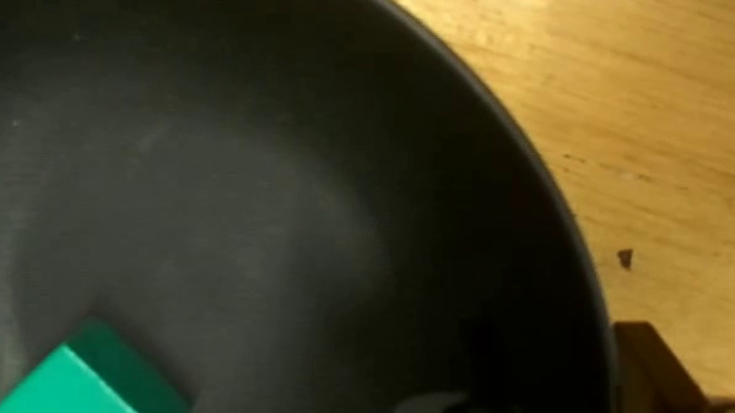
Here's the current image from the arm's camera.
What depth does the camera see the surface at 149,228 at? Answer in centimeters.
about 19.5 centimeters

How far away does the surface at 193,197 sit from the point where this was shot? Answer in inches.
about 7.6 inches

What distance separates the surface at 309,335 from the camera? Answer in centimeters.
about 19.7 centimeters

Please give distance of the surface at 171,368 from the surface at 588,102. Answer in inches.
about 4.3 inches

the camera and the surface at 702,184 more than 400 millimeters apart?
no

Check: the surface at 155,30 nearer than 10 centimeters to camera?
no

